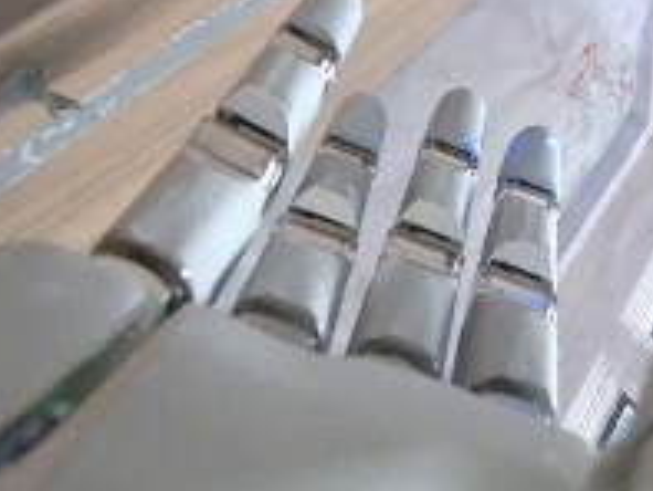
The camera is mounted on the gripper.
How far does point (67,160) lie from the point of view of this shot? 0.244 metres
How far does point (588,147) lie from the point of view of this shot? 0.665 metres
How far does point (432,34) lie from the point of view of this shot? 0.658 metres
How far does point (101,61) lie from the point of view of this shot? 0.215 metres
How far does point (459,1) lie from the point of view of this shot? 0.637 metres
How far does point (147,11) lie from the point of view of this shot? 0.214 metres
